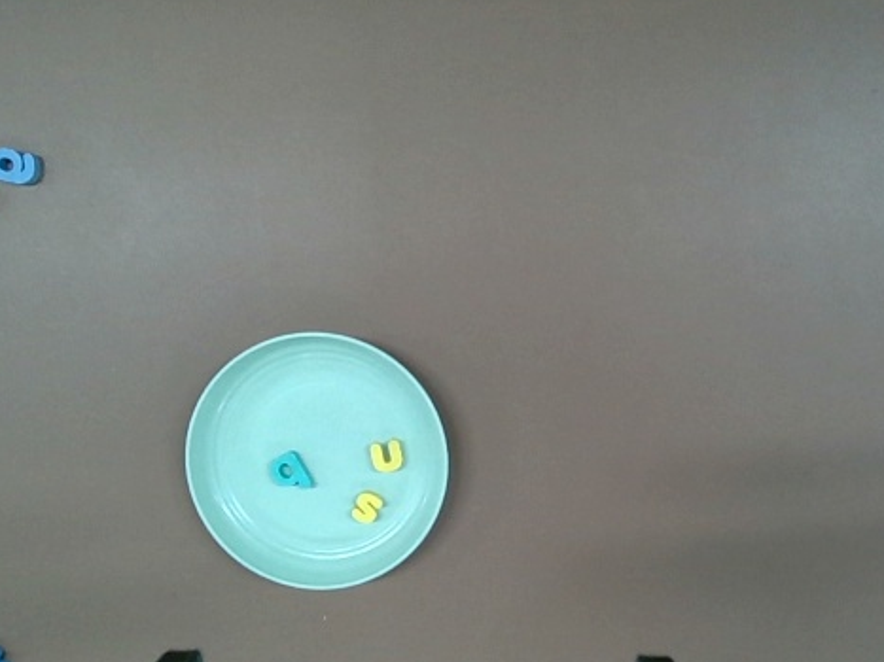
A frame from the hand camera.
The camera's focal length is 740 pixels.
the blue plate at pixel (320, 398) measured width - 0.197 m.
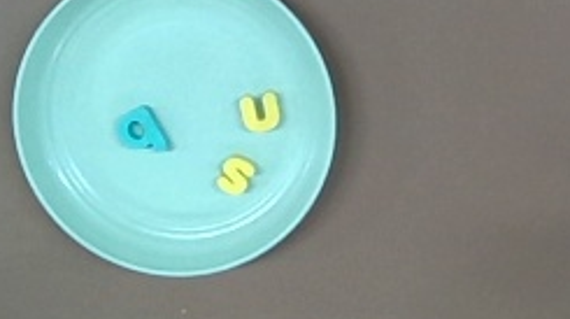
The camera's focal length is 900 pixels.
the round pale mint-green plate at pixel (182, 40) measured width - 0.196 m.
